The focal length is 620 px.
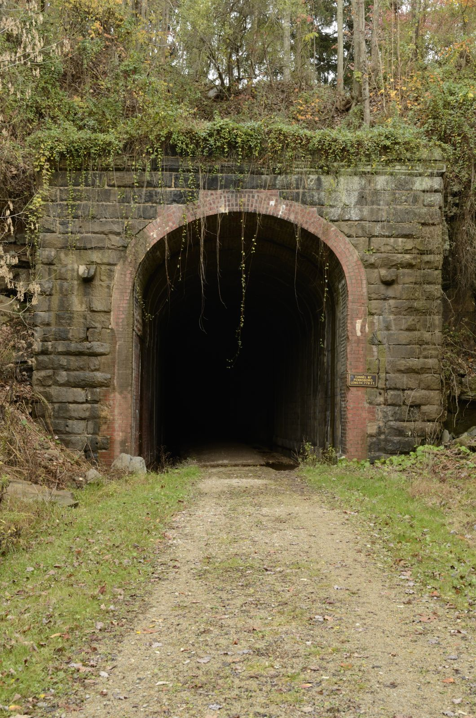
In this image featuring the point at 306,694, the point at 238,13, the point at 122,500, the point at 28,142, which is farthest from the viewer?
the point at 238,13

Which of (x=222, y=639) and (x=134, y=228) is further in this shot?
(x=134, y=228)

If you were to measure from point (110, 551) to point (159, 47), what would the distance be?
53.4 ft

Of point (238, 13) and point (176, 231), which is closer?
point (176, 231)

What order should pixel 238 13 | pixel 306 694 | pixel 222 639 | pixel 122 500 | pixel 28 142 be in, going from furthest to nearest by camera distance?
pixel 238 13
pixel 28 142
pixel 122 500
pixel 222 639
pixel 306 694

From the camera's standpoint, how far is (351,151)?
11383mm

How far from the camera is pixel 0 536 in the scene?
6461 millimetres

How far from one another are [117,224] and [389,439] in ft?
20.5

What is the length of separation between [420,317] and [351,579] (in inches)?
263

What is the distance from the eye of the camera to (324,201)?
1142 centimetres

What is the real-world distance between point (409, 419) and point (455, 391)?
1.30 metres

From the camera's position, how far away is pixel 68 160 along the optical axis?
1113 cm

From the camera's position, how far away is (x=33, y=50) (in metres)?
13.2

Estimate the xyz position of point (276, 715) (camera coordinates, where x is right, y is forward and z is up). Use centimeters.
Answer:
(21, 339, -196)

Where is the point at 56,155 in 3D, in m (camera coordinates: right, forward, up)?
(-3.25, 11.03, 3.65)

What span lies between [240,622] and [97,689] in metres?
1.29

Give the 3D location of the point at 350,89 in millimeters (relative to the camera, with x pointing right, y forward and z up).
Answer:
(3840, 21000, 9189)

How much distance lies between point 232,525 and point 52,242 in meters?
6.34

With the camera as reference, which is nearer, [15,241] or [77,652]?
[77,652]

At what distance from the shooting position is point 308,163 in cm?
1146

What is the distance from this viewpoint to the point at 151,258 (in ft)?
38.0

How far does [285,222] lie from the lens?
11.5 m

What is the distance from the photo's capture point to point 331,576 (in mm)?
5723
